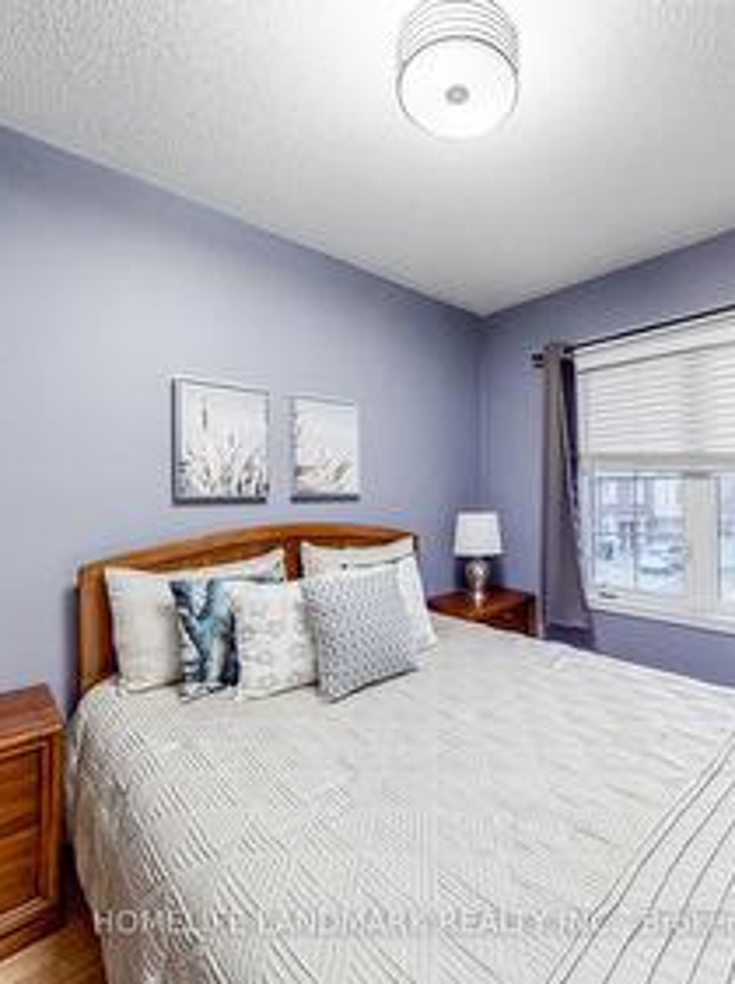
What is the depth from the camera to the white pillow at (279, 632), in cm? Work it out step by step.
Edge pixels: (272, 583), (272, 695)
True span parallel to the image plane ≈ 35.9 cm
Apparent span = 695 − 583 = 112 px
Focal length ≈ 580 px
Distance = focal length × true span / apparent span = 580 × 35.9 / 112 = 185.9 cm
